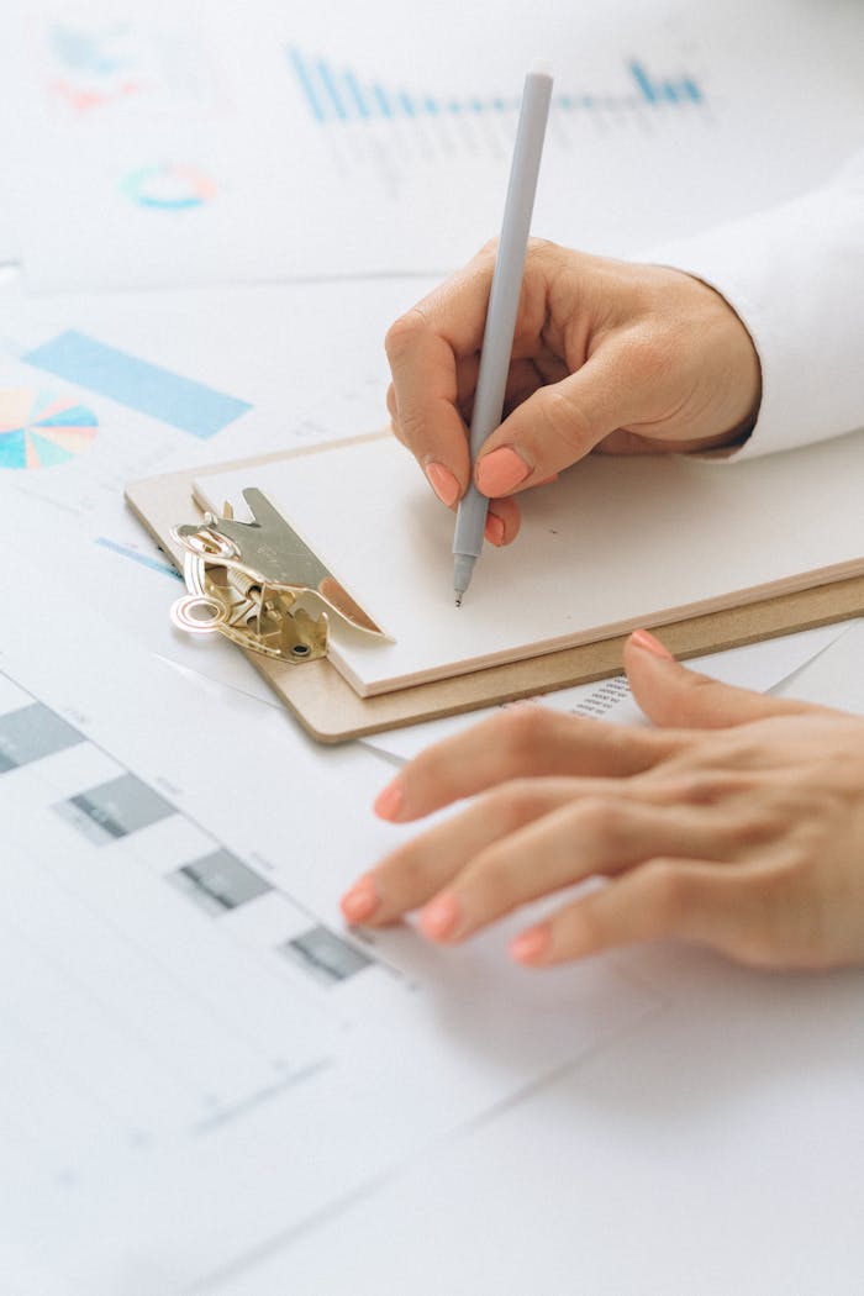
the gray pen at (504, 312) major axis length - 5.1 inches.
